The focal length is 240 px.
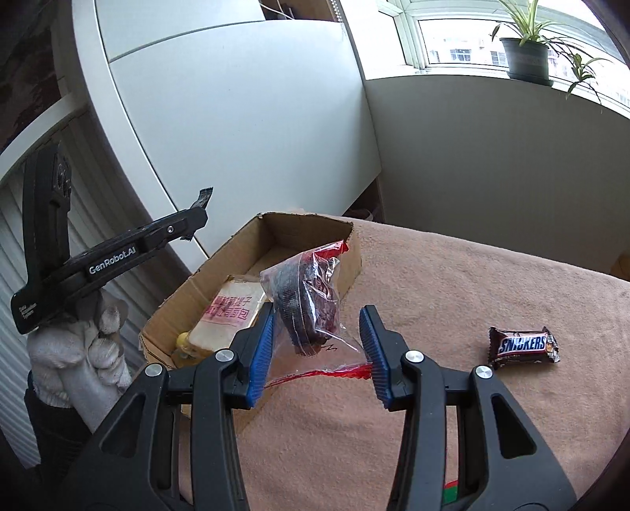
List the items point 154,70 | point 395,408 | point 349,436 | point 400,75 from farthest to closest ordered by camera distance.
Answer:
point 400,75 > point 154,70 > point 349,436 > point 395,408

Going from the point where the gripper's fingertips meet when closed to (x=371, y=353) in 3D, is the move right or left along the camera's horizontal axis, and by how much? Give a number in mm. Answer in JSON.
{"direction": "right", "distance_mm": 21}

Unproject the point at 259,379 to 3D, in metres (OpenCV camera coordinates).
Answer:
(-0.020, 0.047, 0.076)

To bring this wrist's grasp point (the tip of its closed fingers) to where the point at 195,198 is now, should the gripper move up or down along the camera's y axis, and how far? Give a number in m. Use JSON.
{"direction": "up", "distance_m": 0.111}

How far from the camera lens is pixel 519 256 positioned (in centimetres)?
22.6

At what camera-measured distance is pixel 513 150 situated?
1.462 feet

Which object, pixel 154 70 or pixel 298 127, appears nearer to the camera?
pixel 154 70

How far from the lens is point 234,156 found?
1.189 feet

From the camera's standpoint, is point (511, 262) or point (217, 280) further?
point (217, 280)

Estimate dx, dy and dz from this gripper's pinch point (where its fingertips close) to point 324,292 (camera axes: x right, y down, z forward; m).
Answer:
(0.003, -0.014, -0.009)

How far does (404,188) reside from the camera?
76.4 cm

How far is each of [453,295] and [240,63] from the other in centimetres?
46.8

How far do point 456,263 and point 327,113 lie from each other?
17.66 inches

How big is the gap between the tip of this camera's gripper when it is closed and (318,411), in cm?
11.8

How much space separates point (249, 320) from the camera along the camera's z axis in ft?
0.745

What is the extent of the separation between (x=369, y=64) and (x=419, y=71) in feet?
2.133

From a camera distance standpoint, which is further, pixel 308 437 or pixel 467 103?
pixel 467 103

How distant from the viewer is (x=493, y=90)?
0.382 meters

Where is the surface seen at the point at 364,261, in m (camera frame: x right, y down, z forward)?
(0.062, 0.017, 0.309)

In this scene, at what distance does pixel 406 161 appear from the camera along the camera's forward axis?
2.279 feet

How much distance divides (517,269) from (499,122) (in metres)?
0.472

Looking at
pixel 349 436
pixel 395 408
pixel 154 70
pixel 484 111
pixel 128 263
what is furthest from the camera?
pixel 484 111

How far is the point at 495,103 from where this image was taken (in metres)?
0.403

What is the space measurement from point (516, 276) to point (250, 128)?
0.451 meters

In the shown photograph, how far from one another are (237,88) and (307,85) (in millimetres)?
182

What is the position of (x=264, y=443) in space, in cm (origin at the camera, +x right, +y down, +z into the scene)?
(-4.6, 17.6, 16.1)

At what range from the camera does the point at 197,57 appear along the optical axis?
0.823 ft
